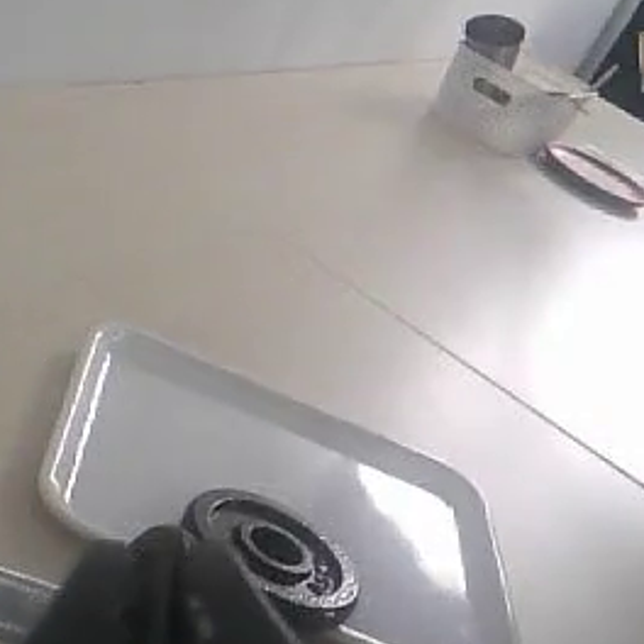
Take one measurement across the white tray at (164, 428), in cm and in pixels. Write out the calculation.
Real span: about 25.7 cm
Edges: (63, 412), (507, 596)
Apparent span = sqrt((507 - 63)^2 + (596 - 412)^2) = 481 px
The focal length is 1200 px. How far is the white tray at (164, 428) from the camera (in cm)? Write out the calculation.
Depth = focal length * real span / apparent span = 1200 * 25.7 / 481 = 64.1 cm
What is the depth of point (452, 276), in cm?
101.8
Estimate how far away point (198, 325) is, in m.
0.769
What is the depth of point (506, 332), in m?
0.961
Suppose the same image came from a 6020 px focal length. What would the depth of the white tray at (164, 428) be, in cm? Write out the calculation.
Depth = focal length * real span / apparent span = 6020 * 25.7 / 481 = 321.7 cm
